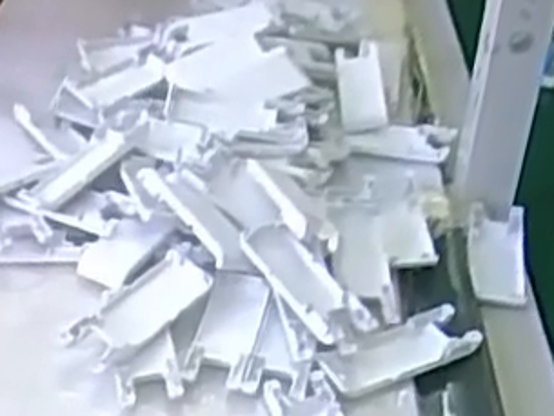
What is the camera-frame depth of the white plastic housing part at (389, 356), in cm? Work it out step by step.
Edge pixels: (333, 387), (479, 331)
True size across the view ≈ 10.1 cm
Apparent size = sqrt((479 - 333)^2 + (387 - 331)^2) = 156 px
Focal length ≈ 1100 px
Distance = focal length * true size / apparent size = 1100 * 10.1 / 156 = 71.2 cm
